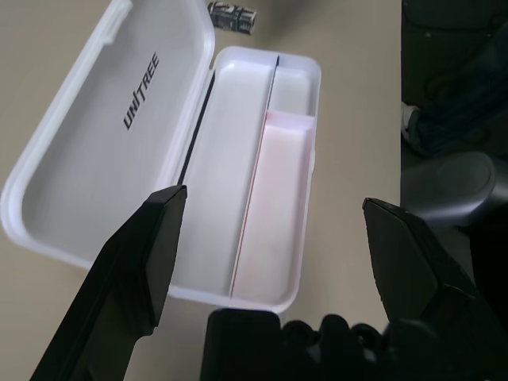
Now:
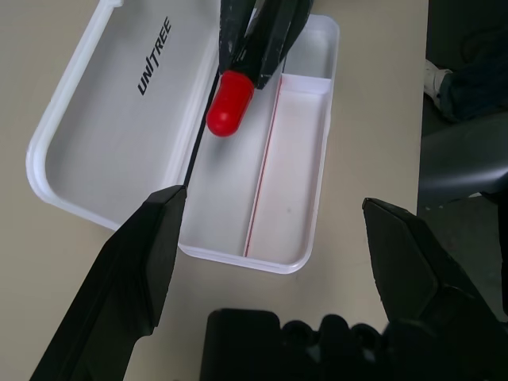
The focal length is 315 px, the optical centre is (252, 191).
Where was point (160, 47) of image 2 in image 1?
[147, 81]
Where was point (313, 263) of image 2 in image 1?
[301, 302]
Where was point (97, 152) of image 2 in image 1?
[78, 190]
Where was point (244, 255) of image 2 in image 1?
[230, 295]
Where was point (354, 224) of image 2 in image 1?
[340, 261]
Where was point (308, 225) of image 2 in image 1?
[294, 262]
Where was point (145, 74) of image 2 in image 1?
[131, 108]
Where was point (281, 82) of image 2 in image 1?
[266, 117]
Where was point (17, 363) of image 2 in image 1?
out of view
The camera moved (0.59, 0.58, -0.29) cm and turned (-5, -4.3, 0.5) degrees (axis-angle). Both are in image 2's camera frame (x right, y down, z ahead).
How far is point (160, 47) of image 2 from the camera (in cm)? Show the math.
Same point in image 1: (147, 81)
Lens distortion: small
Corrected for the turn = (147, 81) rotated by (5, 4.3, -0.5) degrees = (168, 53)
Shift in x = 168 - 160 = 8 px, too small to triangulate
Estimated depth ≈ 18.7 cm
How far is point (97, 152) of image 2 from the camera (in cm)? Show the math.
Same point in image 1: (78, 190)
Lens distortion: small
Corrected for the turn = (78, 190) rotated by (5, 4.3, -0.5) degrees = (107, 164)
Shift in y = 164 - 152 = 12 px
Pixels from centre = 164 - 191 = -27 px
Depth = (focal length · move down - pixels from centre · move ahead) / shift = (315 · 0.58 - (-27) · (-0.29)) / 12 = (182.7 - 7.83) / 12 = 174.87 / 12 = 14.6 cm
